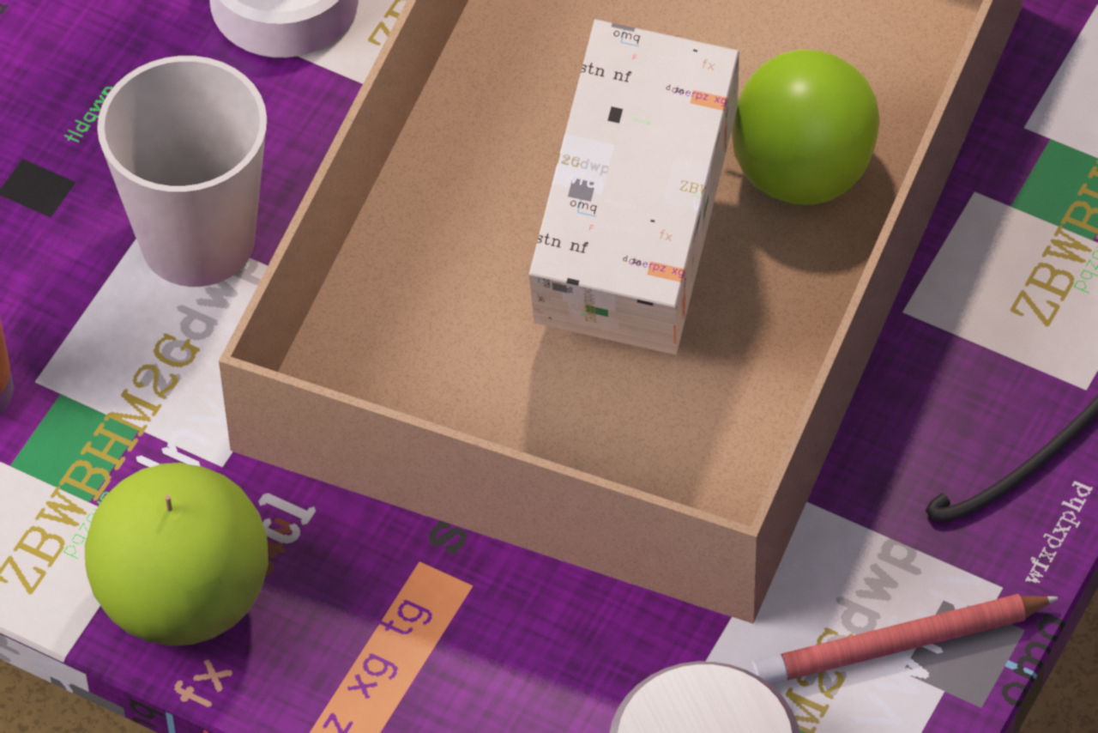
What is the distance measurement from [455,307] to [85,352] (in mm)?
176

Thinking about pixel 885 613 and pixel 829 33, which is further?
pixel 829 33

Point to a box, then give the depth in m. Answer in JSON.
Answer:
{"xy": [635, 186], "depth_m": 2.245}

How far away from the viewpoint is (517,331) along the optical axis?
2.325 metres

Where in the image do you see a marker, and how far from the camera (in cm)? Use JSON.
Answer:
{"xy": [898, 638], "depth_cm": 221.8}

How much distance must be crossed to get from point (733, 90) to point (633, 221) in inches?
3.43

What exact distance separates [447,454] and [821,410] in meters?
0.171

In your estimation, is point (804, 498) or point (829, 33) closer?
point (804, 498)

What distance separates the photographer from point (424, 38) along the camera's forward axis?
7.806 ft

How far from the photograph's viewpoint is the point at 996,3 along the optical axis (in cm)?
235.2

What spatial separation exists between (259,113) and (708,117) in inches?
8.25

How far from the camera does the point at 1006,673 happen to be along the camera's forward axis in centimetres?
222.0

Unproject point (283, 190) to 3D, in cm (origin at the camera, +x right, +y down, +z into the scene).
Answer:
(-12.8, -8.5, 237.7)

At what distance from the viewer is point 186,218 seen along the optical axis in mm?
2285

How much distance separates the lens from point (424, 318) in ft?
7.645

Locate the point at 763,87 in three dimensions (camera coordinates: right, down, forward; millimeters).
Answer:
(101, -131, 2318)

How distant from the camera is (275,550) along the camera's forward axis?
2263mm

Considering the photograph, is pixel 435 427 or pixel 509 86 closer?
pixel 435 427

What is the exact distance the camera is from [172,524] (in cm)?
218.3
